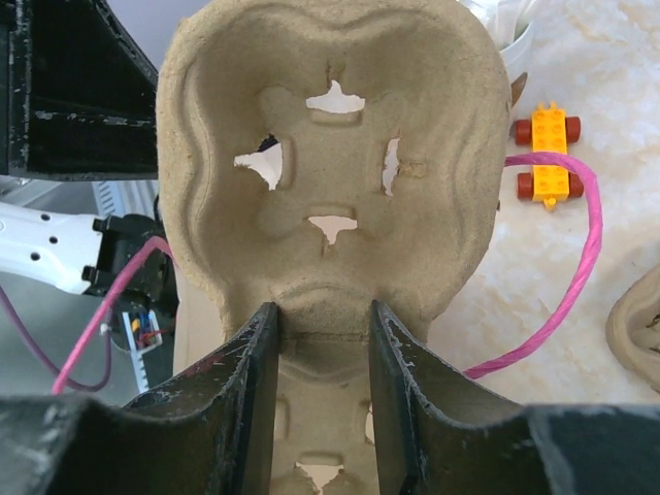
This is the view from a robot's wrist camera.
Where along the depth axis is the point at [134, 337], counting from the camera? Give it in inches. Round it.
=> Approximately 21 inches.
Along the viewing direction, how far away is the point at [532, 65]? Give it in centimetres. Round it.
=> The point at [532, 65] sits about 51 centimetres away.
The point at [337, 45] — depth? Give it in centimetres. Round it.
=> 14 centimetres from the camera.
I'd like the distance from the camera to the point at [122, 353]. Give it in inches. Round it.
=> Roughly 21 inches from the viewpoint.
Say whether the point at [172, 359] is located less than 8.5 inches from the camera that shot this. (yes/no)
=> no
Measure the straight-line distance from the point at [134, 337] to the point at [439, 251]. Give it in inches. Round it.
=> Somewhere around 19 inches.
